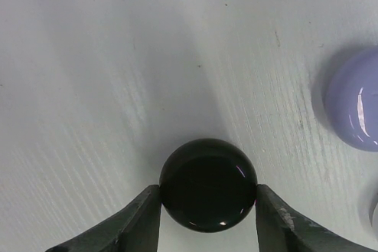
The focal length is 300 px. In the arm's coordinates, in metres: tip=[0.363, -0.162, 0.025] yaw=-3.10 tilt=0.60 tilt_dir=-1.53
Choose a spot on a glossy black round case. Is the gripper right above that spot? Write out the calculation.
Glossy black round case: pixel (208, 176)
Going straight down, the gripper lands at: (208, 191)
Error right in the image ≈ 0.001 m
Error up in the image ≈ 0.013 m
Image right, in the arm's axes = (cos(yaw), sin(yaw)) = (cos(-3.10), sin(-3.10)) = (-0.999, -0.042)
Image up, in the arm's axes = (-sin(yaw), cos(yaw)) = (0.042, -0.999)
Move = error right × image right + error up × image up = 0.001 × (-0.999, -0.042) + 0.013 × (0.042, -0.999) = (0.000, -0.013) m
New position = tip + move = (0.363, -0.162) + (0.000, -0.013) = (0.363, -0.175) m
Length of the move = √(0.000² + (-0.013)²) = 0.013 m
Lined up (within 0.02 m)? 0.013 < 0.02, so yes
